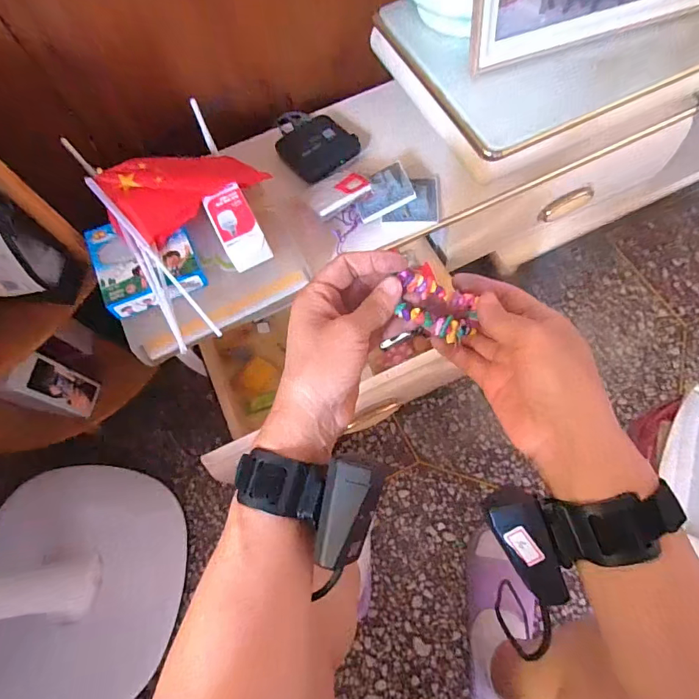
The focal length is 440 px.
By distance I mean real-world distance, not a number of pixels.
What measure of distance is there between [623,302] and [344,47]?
759 mm

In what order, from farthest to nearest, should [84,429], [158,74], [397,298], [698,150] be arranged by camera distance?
[698,150]
[84,429]
[158,74]
[397,298]

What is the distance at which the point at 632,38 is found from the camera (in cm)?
58.6

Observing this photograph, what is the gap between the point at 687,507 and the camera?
0.525m

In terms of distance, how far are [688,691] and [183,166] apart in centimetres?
69.3

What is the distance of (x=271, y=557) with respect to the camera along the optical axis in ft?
0.893

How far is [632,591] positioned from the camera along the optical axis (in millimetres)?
249

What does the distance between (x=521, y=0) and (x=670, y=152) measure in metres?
0.464

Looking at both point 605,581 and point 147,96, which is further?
point 147,96

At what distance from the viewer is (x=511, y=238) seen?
33.56 inches

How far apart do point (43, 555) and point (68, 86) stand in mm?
794

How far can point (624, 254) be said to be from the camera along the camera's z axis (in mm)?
976

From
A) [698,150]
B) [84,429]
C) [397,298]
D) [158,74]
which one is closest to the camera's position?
[397,298]

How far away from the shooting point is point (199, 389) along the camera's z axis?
2.971ft

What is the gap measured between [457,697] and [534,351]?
2.265 feet

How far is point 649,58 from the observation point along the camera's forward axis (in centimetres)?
61.2

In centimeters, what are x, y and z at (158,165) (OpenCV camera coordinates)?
(-26.0, -25.1, 59.9)

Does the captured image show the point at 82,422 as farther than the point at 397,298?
Yes

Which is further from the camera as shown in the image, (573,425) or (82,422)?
(82,422)

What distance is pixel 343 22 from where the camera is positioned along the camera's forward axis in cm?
76.3

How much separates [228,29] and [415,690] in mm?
1108

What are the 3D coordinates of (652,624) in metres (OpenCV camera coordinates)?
(0.168, 0.153, 0.244)

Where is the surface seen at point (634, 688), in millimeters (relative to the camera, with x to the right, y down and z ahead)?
(161, 192, 249)
